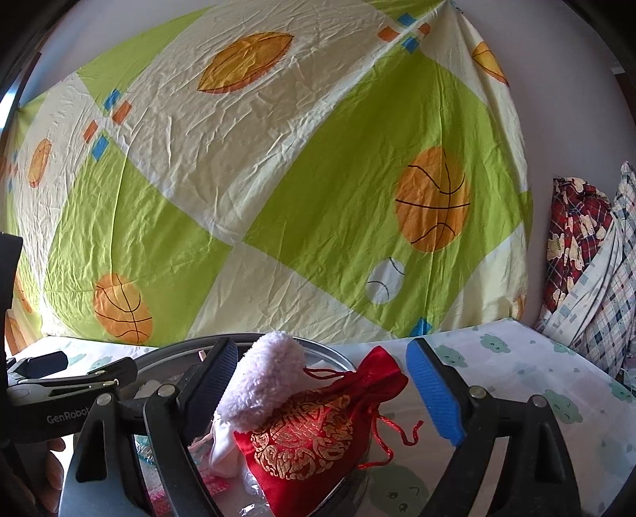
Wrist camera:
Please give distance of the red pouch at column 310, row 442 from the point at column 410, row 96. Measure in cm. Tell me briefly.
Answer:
approx 44.2 centimeters
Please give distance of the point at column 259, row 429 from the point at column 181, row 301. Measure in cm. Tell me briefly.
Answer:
approx 29.7 centimeters
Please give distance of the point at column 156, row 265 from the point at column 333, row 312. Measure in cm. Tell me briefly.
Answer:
approx 28.7 centimeters
